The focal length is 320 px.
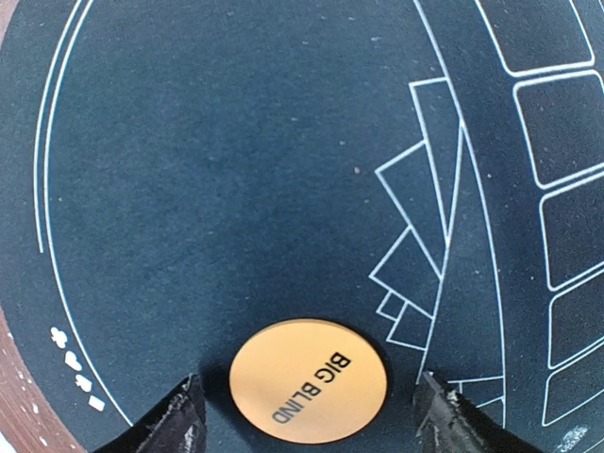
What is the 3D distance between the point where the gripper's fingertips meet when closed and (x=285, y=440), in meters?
0.027

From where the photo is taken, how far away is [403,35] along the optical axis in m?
0.076

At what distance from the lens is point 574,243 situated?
3.23 inches

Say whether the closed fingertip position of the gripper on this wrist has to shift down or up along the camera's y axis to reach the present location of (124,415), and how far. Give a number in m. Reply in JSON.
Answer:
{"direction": "down", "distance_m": 0.025}

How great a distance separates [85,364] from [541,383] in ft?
0.593

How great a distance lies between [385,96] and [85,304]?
0.393 ft

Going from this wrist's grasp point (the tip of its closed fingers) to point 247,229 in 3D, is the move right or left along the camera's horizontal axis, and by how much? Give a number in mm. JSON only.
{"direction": "left", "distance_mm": 18}

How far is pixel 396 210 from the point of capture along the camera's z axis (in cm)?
8.4

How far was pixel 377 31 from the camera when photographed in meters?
0.076

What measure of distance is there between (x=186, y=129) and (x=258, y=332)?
62mm

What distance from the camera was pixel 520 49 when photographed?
7.3 centimetres

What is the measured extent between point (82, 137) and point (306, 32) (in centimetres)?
7.8

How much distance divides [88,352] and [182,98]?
10.0cm

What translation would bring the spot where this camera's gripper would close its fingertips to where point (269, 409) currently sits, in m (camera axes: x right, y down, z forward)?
(-0.014, 0.006, 0.000)

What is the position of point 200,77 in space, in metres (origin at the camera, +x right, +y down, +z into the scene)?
(-0.030, -0.041, 0.080)

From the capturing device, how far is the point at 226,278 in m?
0.089

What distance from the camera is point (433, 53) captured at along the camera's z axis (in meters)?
0.076

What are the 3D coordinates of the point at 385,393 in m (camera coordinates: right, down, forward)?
(0.026, 0.055, 0.093)

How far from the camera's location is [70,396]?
0.104 metres

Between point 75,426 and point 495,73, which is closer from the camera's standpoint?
point 495,73

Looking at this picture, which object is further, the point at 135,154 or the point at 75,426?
the point at 75,426

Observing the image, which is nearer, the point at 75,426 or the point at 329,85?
the point at 329,85

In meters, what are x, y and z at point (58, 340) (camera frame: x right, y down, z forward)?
(-0.102, 0.048, 0.098)

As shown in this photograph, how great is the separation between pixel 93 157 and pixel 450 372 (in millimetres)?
135

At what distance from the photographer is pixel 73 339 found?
0.097 meters
